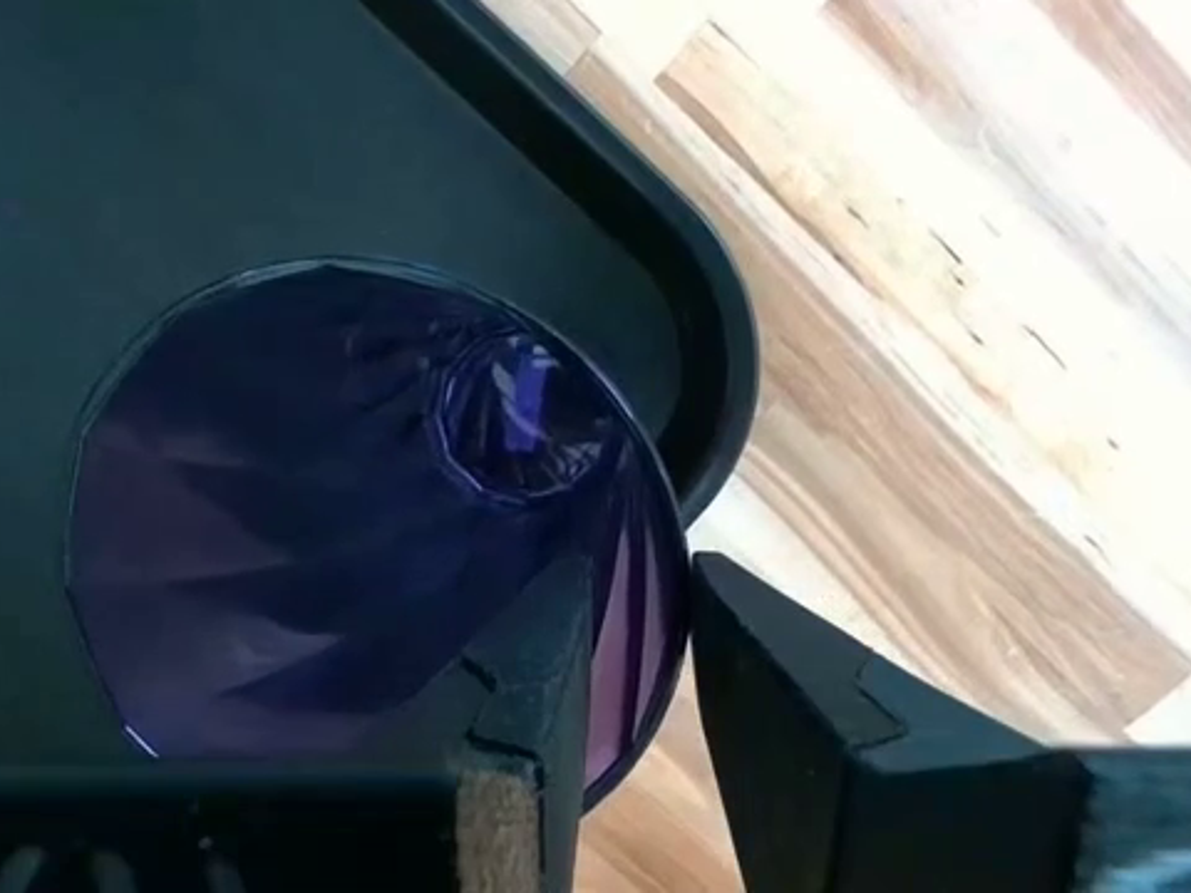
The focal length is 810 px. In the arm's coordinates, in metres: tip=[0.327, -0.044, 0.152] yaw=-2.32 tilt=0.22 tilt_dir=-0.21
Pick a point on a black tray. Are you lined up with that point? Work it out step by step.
Black tray: at (45, 159)
Spot straight below the gripper: (661, 425)
Error right in the image: about -0.202 m
Error up in the image: about 0.085 m
Image right, in the arm's axes = (cos(yaw), sin(yaw)) = (cos(-2.32), sin(-2.32)) = (-0.681, -0.732)
Image up, in the arm's axes = (-sin(yaw), cos(yaw)) = (0.732, -0.681)
Move = error right * image right + error up * image up = -0.202 * (-0.681, -0.732) + 0.085 * (0.732, -0.681) = (0.200, 0.090) m
Target = tip + move = (0.327, -0.044) + (0.200, 0.090) = (0.527, 0.046) m
Length of the move = sqrt(0.200^2 + 0.090^2) = 0.219 m
Lined up (within 0.02 m)? 0.219 >= 0.02, so no
